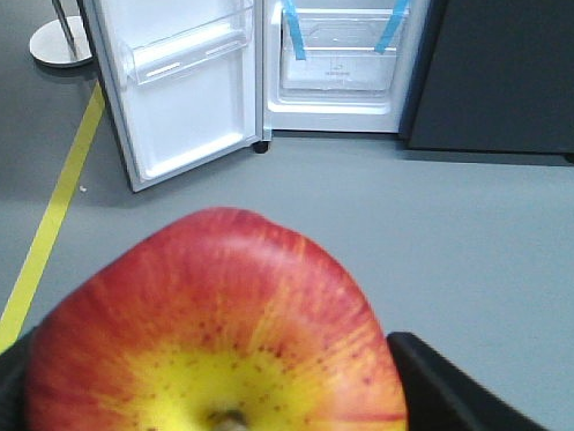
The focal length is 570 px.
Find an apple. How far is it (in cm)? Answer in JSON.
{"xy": [213, 381], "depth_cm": 9.6}
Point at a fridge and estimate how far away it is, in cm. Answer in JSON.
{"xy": [218, 58], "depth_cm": 126.8}
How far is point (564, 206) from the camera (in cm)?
139.9
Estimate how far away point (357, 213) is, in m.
1.421
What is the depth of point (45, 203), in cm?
150.3
